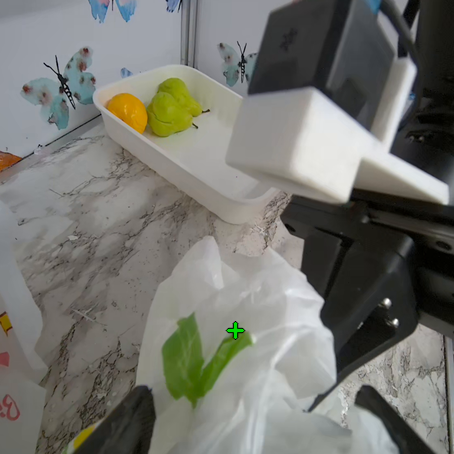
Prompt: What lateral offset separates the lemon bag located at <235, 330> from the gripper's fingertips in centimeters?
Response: 0.4 left

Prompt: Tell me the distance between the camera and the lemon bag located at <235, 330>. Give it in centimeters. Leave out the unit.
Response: 8.5

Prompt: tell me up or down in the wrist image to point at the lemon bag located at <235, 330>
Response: up

